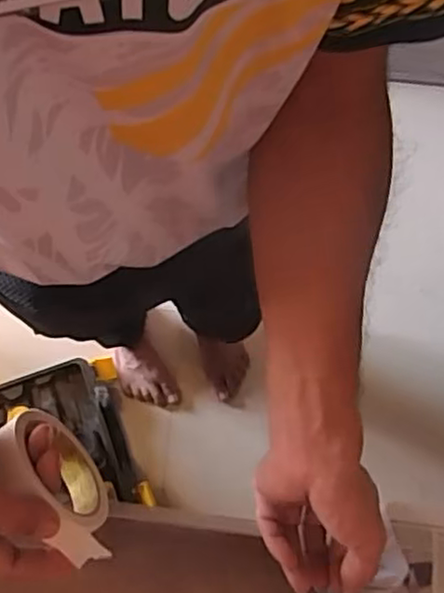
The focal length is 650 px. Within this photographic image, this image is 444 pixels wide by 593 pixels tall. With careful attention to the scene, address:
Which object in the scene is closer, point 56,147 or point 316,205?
point 56,147

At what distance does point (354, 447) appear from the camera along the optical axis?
0.457m

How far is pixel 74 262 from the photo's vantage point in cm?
39.9

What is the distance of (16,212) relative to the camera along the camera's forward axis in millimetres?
332

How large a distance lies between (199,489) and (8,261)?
98.6cm

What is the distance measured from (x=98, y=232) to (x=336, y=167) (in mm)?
148

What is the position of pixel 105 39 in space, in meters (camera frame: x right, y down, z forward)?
(-0.047, -0.102, 0.252)

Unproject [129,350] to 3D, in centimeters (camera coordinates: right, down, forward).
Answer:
(-19.1, 10.7, 131.5)

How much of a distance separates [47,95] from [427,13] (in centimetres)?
18.6

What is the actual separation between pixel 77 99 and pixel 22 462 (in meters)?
0.248

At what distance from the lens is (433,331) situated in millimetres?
1533

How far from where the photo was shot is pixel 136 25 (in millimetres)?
248

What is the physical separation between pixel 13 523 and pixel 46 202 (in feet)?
0.658

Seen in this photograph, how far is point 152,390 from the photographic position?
1.341 meters

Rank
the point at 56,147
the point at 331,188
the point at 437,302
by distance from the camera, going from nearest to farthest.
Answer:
the point at 56,147 < the point at 331,188 < the point at 437,302

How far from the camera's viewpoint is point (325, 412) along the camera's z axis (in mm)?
450

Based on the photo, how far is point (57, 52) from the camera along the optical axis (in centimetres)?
25.9

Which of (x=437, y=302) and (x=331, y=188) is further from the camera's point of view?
(x=437, y=302)

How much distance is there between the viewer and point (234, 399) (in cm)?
138.1

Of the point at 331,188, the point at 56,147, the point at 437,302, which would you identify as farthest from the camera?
the point at 437,302

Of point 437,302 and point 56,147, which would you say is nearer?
point 56,147

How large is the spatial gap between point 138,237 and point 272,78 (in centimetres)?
15.3

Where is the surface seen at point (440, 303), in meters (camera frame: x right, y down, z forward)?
(0.483, 0.013, 1.546)
